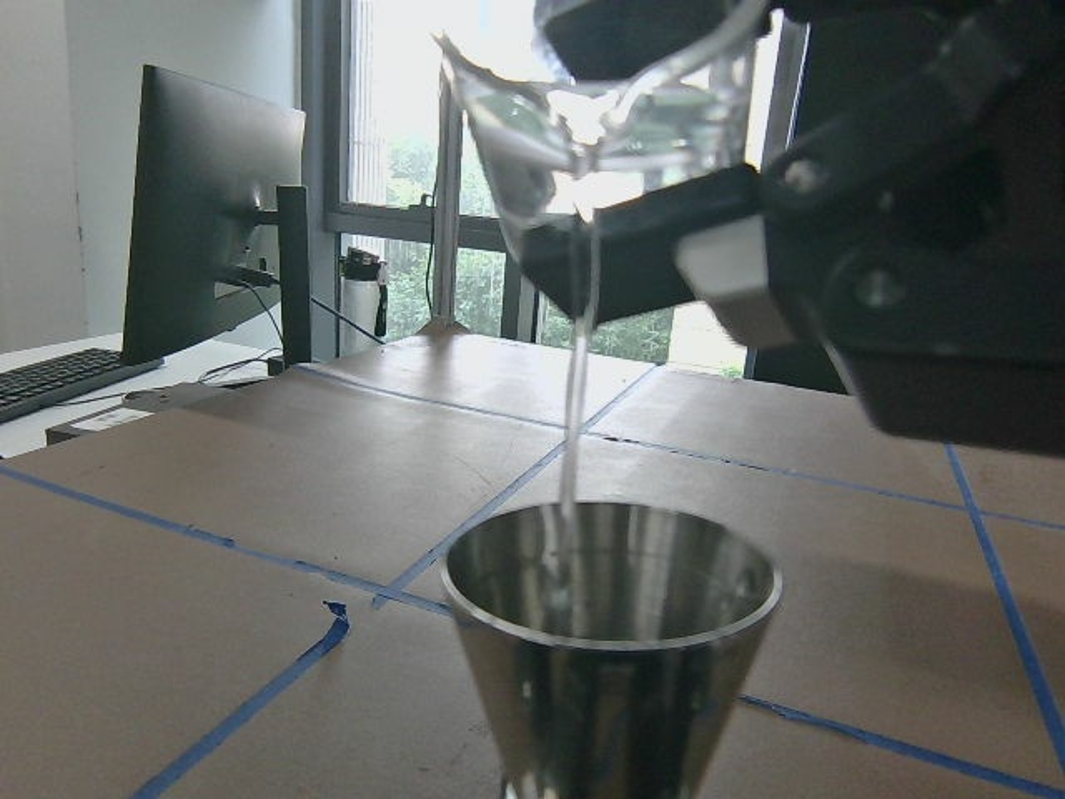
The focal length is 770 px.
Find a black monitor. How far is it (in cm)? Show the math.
Location: (220, 198)
Edges: (216, 87), (216, 333)
Span in pixels = 333 - 87 = 246 px
Actual span: about 31.1 cm
Depth = focal length * actual span / span in pixels = 770 * 31.1 / 246 = 97.3 cm
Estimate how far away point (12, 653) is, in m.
0.422
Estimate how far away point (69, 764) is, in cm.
35.1
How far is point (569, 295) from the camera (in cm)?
18.0
